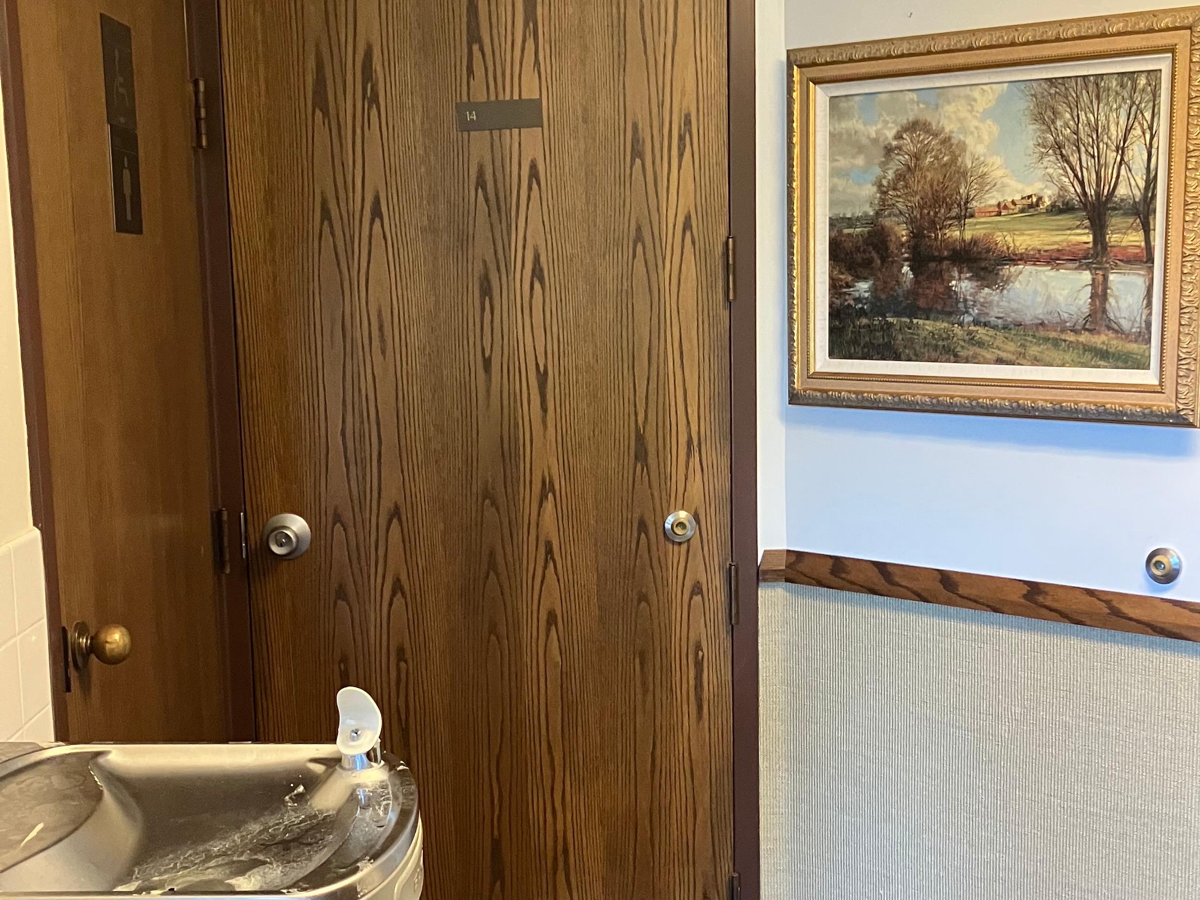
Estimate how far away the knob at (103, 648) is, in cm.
212.8
